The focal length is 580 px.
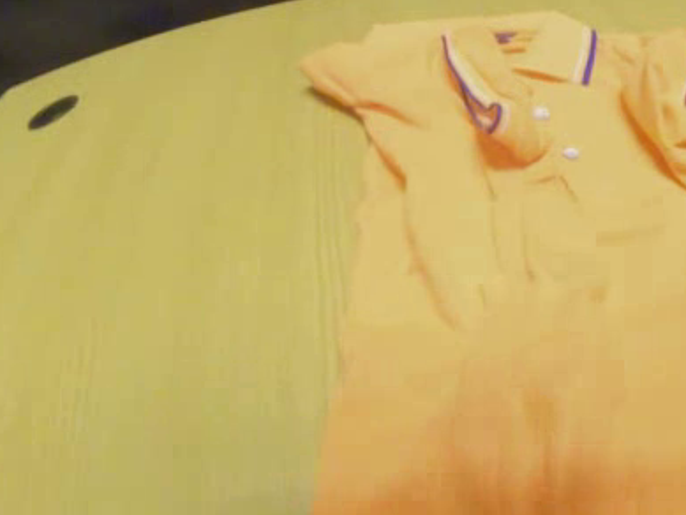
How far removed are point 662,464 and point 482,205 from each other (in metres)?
0.16

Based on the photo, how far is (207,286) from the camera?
0.27 metres

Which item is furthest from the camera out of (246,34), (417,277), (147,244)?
(246,34)

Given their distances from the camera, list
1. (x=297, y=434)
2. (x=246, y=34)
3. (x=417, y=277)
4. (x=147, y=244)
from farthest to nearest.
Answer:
(x=246, y=34), (x=147, y=244), (x=417, y=277), (x=297, y=434)

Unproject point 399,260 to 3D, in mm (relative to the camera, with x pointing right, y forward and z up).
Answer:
(25, 255, -1)

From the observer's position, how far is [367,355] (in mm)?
222

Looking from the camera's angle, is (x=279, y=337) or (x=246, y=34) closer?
(x=279, y=337)

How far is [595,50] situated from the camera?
1.193 feet

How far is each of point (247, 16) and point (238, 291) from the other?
1.504 ft

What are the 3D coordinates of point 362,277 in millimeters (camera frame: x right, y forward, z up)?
(9, 253, -10)

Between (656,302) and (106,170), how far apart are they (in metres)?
0.37

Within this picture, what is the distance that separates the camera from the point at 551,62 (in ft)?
1.16

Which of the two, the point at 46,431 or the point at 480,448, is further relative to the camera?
the point at 46,431

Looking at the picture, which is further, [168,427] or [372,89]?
[372,89]

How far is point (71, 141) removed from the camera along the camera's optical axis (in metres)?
0.45

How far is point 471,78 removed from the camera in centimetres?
31.7

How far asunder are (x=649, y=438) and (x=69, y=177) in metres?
0.42

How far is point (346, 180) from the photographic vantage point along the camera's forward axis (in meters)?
0.31

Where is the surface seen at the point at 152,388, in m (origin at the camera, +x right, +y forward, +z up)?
(-0.087, 0.236, -0.063)

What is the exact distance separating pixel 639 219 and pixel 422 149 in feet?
0.40

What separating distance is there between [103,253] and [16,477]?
0.15 metres

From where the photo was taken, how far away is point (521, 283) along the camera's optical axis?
0.749 ft

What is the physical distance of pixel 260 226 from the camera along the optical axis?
0.976 feet
